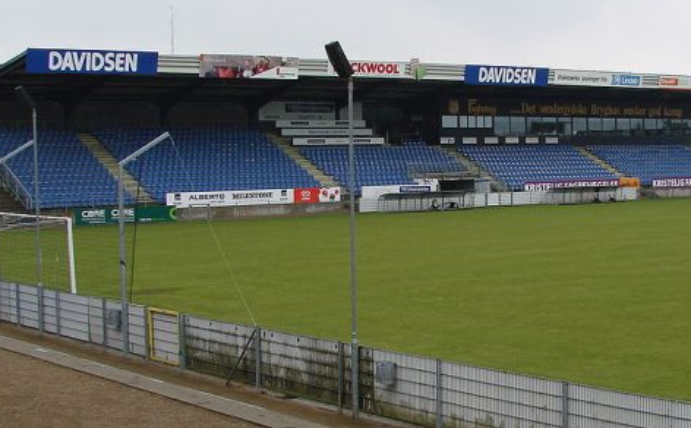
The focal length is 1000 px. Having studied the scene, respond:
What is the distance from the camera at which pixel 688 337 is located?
20303mm

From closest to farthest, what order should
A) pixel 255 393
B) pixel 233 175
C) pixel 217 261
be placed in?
pixel 255 393 < pixel 217 261 < pixel 233 175

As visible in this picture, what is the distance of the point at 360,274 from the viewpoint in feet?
105

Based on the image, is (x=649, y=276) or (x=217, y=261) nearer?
(x=649, y=276)

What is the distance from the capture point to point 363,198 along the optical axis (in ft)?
227

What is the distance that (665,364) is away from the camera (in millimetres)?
17852

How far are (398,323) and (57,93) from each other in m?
52.3

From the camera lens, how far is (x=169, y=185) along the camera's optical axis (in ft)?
218

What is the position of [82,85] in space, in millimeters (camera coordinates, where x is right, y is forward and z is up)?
(-17332, 67918, 8482)

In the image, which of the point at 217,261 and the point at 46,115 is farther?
the point at 46,115

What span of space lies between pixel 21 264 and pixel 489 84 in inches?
1917

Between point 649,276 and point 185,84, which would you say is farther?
point 185,84

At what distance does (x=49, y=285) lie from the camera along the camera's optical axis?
3103 centimetres

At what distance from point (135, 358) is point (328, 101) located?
60382 millimetres

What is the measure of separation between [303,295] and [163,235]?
24.0 metres

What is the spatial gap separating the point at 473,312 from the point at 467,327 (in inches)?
80.7

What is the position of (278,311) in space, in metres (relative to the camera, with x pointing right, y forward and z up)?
(-1.65, 25.19, -2.44)

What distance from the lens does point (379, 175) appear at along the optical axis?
74.8 meters

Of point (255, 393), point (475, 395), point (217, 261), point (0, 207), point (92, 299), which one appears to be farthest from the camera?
point (0, 207)

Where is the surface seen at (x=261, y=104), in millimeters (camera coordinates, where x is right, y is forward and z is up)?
(-6466, 78254, 8447)

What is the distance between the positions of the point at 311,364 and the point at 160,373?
13.8ft

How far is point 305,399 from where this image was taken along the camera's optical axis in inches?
659

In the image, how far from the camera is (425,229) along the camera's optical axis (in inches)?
2018
